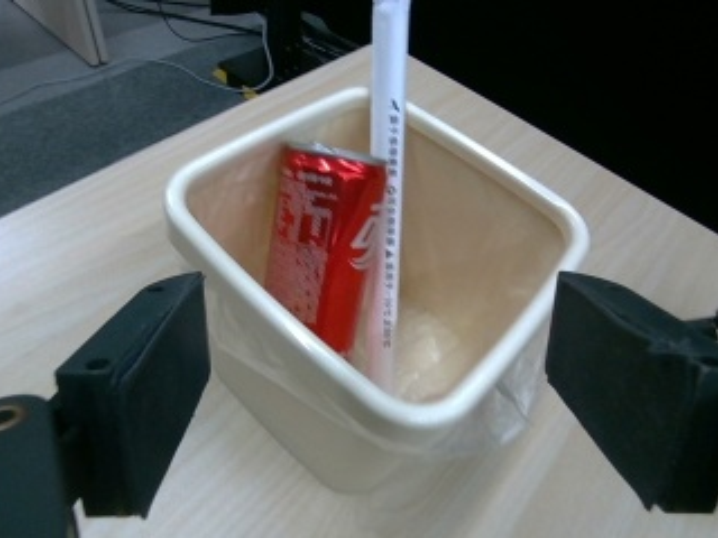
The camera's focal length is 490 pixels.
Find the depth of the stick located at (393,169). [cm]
26.3 cm
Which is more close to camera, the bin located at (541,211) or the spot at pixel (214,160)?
The spot at pixel (214,160)
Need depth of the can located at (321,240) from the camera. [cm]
24.0 cm
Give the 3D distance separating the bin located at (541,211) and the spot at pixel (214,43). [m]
1.733 m
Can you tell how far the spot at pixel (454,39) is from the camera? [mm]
1099 mm
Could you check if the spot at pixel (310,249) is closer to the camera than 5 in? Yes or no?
No
